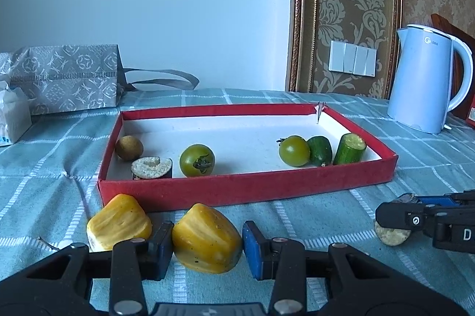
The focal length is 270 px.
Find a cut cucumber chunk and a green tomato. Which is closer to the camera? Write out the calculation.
Cut cucumber chunk: pixel (350, 149), depth ≈ 27.6 cm
Green tomato: pixel (197, 161), depth ≈ 24.9 cm
Comparison: 24.9 < 27.6
Answer: green tomato
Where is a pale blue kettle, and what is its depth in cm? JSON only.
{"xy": [427, 79], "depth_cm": 42.1}
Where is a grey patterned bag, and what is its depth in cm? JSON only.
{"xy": [65, 79], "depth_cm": 43.6}
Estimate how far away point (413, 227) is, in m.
0.138
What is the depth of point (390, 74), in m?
0.705
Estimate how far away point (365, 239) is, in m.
0.196
